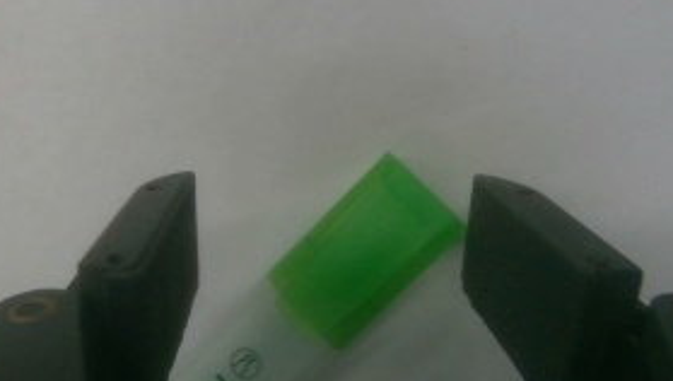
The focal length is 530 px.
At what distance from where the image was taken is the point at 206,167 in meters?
0.142

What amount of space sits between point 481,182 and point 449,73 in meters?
0.046

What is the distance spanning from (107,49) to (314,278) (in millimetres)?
88

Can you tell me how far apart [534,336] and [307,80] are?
8.4cm

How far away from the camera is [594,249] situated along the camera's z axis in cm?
7.7

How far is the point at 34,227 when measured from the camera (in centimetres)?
14.9

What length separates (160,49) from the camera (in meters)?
0.142

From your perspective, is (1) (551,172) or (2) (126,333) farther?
(1) (551,172)

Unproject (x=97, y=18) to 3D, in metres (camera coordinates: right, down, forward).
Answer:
(-0.069, -0.050, 0.143)

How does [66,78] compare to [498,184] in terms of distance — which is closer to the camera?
[498,184]

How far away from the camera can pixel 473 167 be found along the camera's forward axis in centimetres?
13.4

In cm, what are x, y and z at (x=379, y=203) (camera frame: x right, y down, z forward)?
(1.0, 0.3, 12.8)

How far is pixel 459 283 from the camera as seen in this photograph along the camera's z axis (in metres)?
0.135

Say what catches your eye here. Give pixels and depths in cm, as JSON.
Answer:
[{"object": "highlighter", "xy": [322, 302], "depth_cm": 13.0}]

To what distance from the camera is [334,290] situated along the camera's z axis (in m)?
0.130

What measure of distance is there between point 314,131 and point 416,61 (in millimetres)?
31

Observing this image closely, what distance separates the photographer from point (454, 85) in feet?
0.438

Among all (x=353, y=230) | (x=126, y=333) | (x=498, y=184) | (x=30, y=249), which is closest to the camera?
(x=126, y=333)
